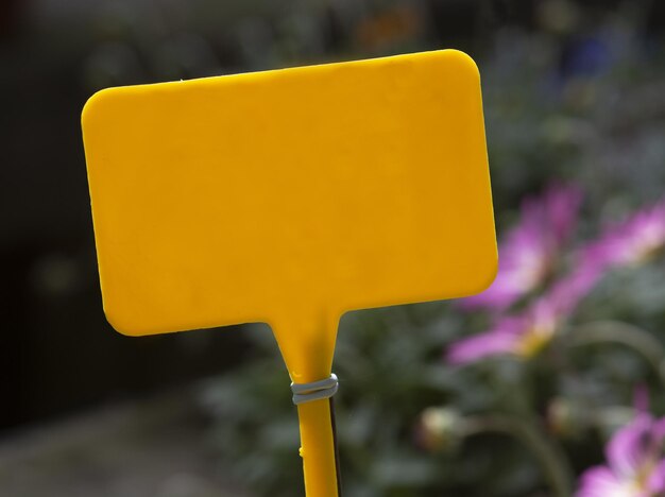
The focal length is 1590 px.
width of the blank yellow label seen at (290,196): 0.095 m
